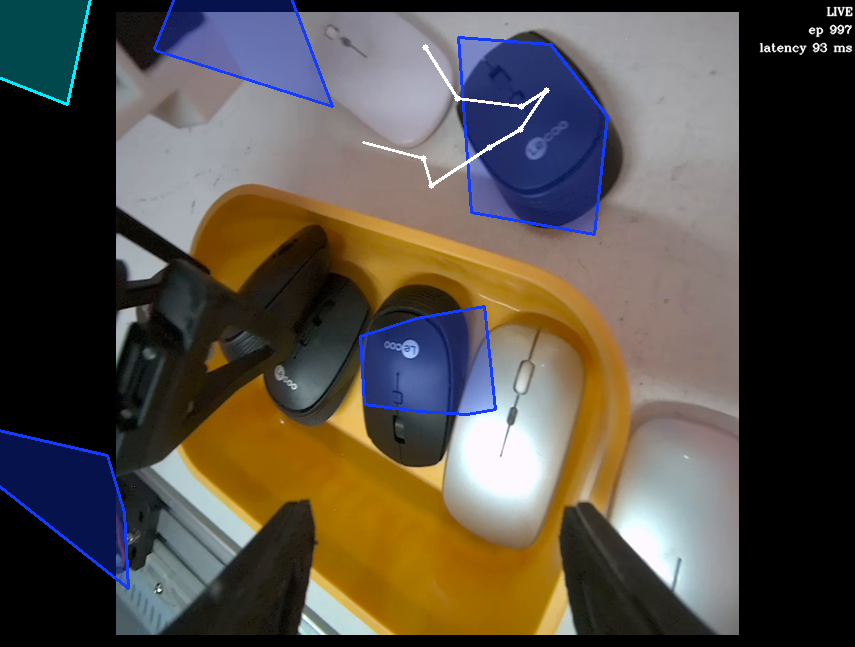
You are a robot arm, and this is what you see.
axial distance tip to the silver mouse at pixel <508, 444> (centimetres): 7.1
